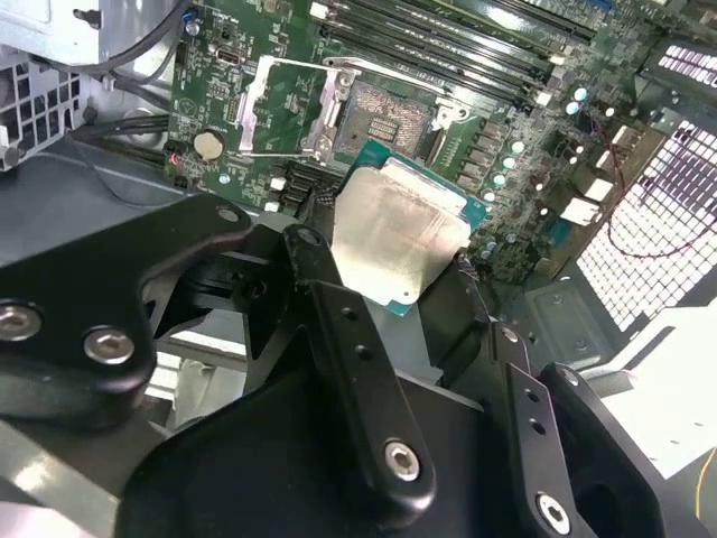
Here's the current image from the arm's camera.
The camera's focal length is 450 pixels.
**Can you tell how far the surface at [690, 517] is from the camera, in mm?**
81 mm.

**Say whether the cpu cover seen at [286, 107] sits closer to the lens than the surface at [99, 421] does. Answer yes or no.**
No.

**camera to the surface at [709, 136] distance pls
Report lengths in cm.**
24.5 cm.

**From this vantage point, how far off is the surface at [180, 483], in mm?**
53 mm.

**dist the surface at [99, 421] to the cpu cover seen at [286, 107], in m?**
0.276 m.

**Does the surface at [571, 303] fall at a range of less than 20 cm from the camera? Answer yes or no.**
No.

